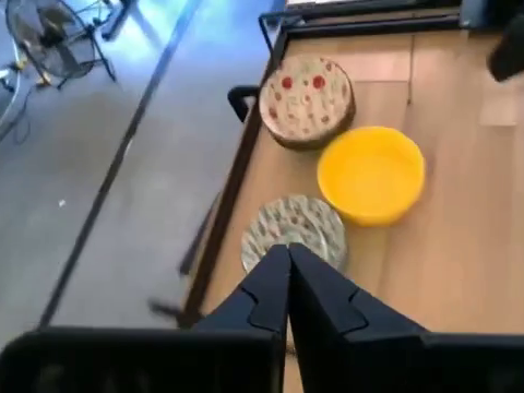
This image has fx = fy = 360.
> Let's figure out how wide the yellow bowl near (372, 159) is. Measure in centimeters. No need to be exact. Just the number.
11
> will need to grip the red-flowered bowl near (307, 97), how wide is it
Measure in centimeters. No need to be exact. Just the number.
12
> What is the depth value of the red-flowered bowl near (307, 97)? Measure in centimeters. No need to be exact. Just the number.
49
